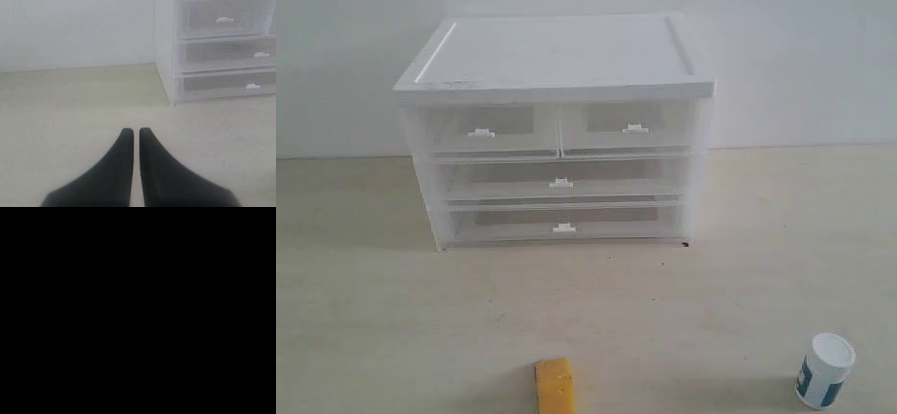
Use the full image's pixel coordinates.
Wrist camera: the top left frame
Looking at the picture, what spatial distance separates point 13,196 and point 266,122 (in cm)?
45.2

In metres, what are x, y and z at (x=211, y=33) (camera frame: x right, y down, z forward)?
(0.143, -0.117, 0.413)

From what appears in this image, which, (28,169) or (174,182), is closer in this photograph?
(174,182)

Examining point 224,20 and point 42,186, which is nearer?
point 42,186

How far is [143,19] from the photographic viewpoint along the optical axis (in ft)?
2.006

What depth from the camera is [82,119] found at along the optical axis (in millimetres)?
451

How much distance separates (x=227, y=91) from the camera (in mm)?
483

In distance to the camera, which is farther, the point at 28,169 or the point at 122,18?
the point at 122,18

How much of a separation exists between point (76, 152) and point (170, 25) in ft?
0.982

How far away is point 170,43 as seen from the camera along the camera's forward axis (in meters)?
0.441

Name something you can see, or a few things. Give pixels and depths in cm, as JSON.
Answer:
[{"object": "cabinet", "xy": [166, 52], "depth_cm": 48.7}]

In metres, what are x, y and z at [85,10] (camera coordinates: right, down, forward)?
(-0.143, -0.232, 0.592)

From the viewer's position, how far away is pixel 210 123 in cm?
42.2

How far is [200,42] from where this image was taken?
421mm

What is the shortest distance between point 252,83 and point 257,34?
4.48 inches

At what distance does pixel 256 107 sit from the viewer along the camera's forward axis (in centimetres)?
46.2

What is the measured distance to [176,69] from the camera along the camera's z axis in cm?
44.5

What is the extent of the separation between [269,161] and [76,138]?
1.080ft
